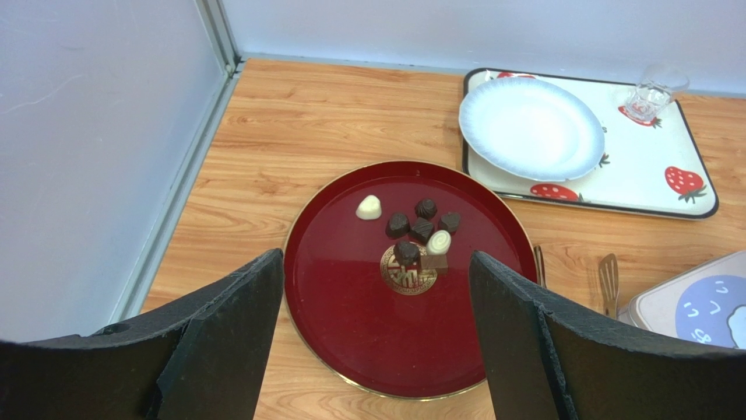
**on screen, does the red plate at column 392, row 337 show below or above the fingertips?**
Below.

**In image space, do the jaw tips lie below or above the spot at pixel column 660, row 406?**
Above.

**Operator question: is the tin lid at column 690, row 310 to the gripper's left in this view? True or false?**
False.

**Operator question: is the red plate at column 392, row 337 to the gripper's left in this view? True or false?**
False.

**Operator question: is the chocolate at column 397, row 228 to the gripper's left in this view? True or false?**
False.

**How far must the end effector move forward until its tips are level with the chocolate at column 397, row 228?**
Approx. 21.2 cm.

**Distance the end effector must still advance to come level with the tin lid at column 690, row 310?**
Approx. 9.3 cm.

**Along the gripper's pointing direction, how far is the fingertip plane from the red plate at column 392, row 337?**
8.5 cm.

